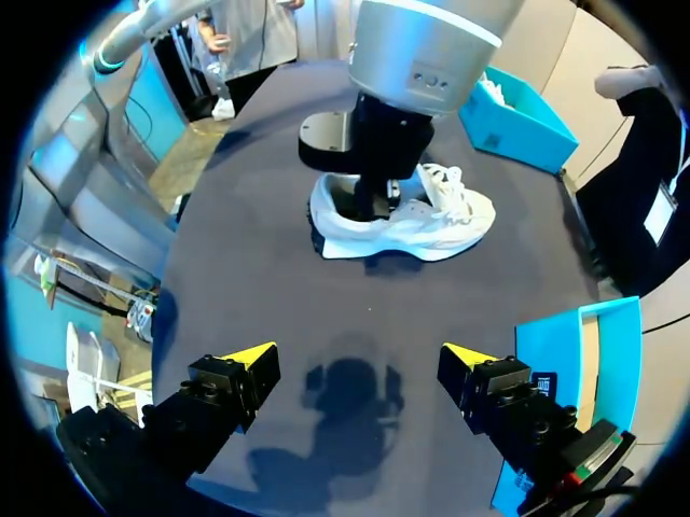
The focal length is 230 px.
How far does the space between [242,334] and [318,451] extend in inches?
8.18

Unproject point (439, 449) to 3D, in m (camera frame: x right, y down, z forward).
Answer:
(0.117, 0.274, 0.237)

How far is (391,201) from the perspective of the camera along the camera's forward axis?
0.218 meters

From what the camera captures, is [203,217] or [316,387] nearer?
[316,387]

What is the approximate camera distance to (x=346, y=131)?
7.24 inches

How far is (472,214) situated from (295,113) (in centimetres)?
49.8

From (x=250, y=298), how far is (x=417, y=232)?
260 millimetres

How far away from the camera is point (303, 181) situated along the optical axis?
39.1 centimetres

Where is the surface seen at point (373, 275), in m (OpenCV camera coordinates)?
(0.019, 0.015, 0.331)

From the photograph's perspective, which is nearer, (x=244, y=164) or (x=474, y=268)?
(x=474, y=268)

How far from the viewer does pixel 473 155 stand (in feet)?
1.424

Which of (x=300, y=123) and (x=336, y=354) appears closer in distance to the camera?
(x=336, y=354)

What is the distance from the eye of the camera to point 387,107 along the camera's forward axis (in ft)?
0.458

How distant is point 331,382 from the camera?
0.276m

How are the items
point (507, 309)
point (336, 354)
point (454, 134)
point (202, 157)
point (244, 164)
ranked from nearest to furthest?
point (336, 354) → point (507, 309) → point (244, 164) → point (454, 134) → point (202, 157)

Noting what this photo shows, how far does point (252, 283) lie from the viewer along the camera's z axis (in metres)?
0.322

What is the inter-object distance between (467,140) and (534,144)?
18.2 centimetres

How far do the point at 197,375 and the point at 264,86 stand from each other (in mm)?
881

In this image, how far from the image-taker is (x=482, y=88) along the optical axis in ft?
1.128

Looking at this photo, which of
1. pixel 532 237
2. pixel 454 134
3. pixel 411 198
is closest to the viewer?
pixel 411 198

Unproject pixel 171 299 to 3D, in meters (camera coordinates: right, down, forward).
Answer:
(-0.343, 0.064, 0.305)

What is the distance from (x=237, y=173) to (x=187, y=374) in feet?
1.317

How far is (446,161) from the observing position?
421mm
